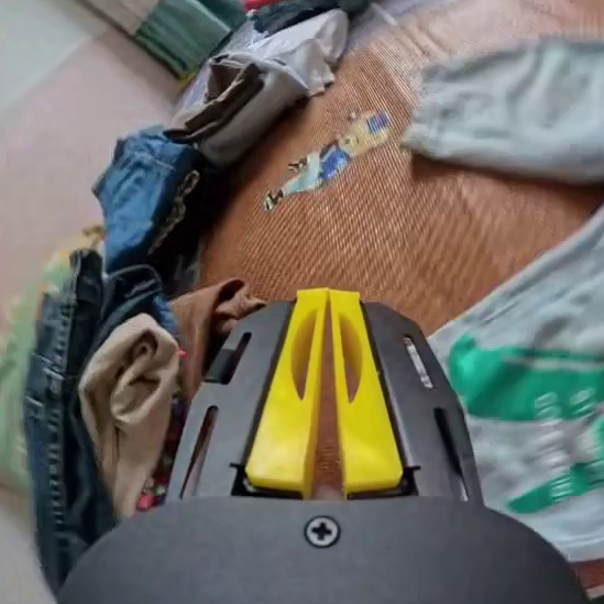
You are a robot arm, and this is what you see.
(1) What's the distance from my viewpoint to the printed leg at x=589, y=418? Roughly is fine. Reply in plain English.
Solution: That's 6 inches.
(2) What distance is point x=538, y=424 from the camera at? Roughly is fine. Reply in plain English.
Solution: It's about 6 inches away.
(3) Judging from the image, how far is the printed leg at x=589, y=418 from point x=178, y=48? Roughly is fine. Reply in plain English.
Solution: About 90 inches apart.
